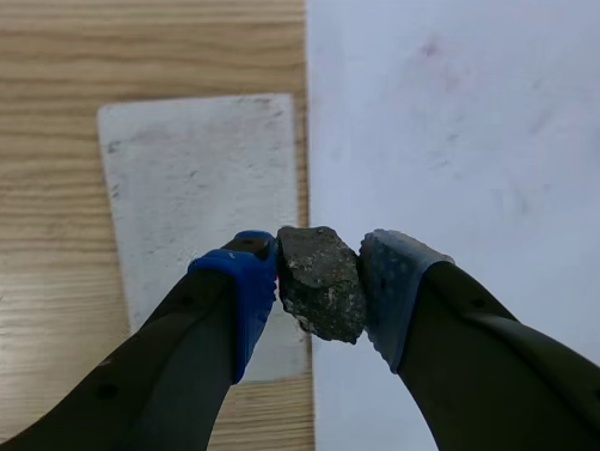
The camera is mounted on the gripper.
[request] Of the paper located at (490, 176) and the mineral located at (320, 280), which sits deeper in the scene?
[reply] I think the paper.
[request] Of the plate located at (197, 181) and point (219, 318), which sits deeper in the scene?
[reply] I think the plate located at (197, 181).
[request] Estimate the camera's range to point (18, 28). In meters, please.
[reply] It's about 0.147 m away.
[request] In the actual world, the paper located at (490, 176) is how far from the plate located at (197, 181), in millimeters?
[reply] Just about 104 mm.
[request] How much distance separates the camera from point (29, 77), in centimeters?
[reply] Somewhere near 15.0 cm.
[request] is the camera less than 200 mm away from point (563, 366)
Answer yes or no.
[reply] yes
